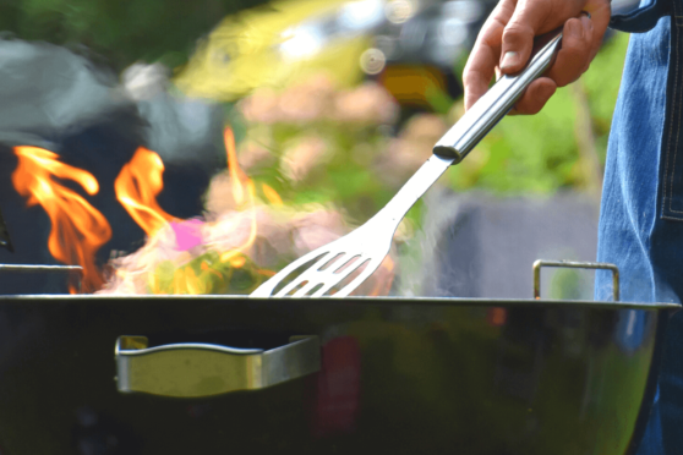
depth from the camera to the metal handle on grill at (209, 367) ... 99.1 centimetres
